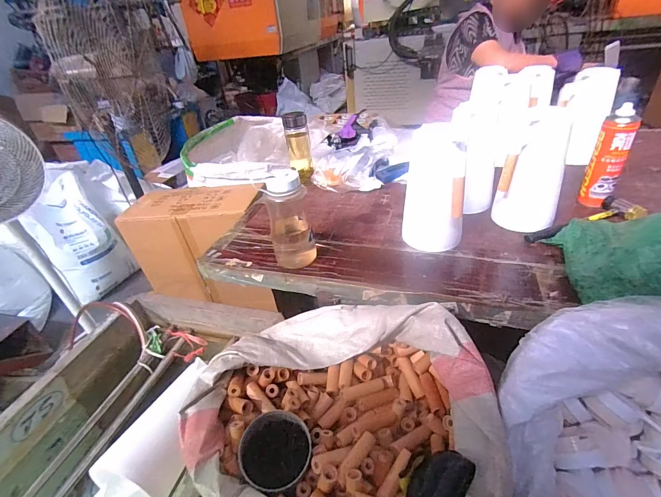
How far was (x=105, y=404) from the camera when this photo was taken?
2.419ft

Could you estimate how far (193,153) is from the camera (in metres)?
1.35

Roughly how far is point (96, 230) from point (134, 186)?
1.206 ft

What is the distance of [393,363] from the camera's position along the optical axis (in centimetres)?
66.9

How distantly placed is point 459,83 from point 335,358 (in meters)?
1.40

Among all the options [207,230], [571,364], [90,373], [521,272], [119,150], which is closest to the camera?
[571,364]

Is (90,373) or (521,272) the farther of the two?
(90,373)

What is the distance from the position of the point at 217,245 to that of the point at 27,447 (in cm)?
51.3

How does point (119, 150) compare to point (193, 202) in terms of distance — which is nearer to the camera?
point (193, 202)

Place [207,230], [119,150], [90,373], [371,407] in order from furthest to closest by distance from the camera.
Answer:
[119,150] → [207,230] → [90,373] → [371,407]

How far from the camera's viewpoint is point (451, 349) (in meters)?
0.54

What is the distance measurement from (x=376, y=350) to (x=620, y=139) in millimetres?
696

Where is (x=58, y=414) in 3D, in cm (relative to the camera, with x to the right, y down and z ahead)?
(-55.4, 33.7, 70.0)

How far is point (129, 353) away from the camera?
0.86 metres

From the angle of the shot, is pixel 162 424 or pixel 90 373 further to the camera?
pixel 90 373

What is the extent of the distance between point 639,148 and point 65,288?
1994 millimetres

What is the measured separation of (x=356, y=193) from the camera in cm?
99.7

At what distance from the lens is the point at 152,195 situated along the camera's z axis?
1.10 metres

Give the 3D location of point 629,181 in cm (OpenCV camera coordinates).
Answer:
(81.8, -18.3, 94.1)

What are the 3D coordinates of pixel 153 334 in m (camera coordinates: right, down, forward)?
(-0.452, 0.219, 0.879)

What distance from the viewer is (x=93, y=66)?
3.471ft

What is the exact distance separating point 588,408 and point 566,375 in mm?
150

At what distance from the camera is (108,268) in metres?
1.52
